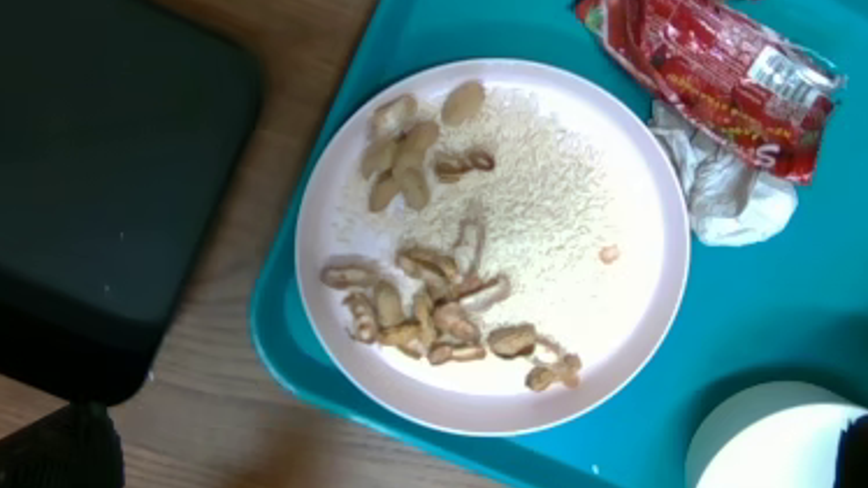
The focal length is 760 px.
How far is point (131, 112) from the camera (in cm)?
35.5
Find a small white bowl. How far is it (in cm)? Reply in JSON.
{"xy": [764, 447], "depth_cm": 39.8}
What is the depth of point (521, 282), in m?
0.372
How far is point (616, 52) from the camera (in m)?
0.344
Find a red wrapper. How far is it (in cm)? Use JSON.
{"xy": [713, 61], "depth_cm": 34.6}
